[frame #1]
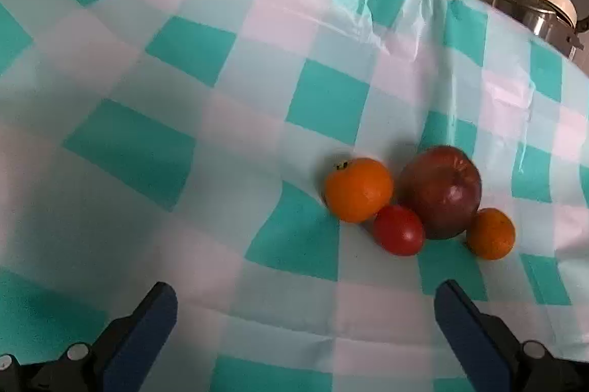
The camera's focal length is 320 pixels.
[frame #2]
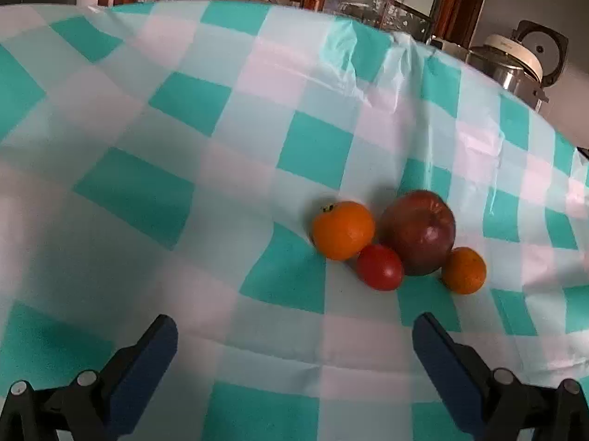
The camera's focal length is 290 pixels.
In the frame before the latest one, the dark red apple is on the right.
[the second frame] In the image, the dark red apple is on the right.
